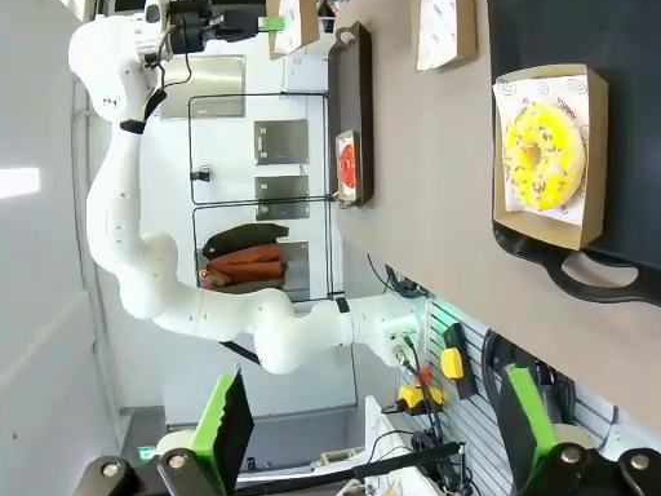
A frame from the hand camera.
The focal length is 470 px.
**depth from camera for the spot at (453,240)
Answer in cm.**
About 61.8 centimetres

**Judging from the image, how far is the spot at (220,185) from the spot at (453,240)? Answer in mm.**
About 3930 millimetres

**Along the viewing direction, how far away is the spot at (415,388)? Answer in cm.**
About 102.9 centimetres

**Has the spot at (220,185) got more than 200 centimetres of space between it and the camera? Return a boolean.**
True

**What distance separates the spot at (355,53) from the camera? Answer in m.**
About 0.991 metres

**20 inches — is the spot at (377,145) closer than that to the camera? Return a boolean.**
False

